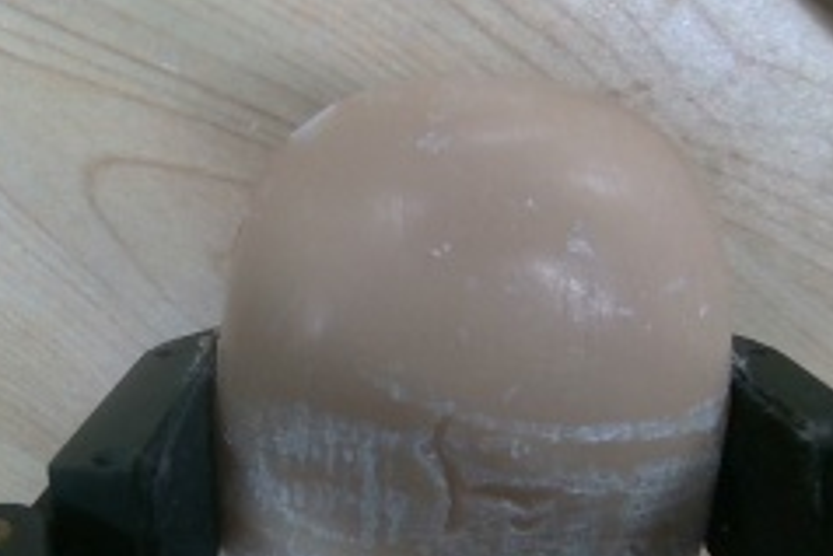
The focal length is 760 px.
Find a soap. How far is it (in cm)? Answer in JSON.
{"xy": [470, 347], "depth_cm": 7.0}
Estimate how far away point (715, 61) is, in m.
0.102
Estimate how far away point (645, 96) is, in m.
0.104
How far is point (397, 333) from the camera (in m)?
0.071
